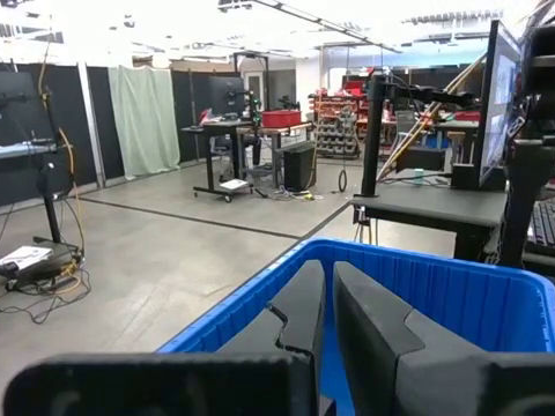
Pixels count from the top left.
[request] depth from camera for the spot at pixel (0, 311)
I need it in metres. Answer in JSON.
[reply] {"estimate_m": 2.97}
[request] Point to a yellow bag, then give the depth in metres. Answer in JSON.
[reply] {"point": null, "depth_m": null}
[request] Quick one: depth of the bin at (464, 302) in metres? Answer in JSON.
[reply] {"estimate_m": 0.66}
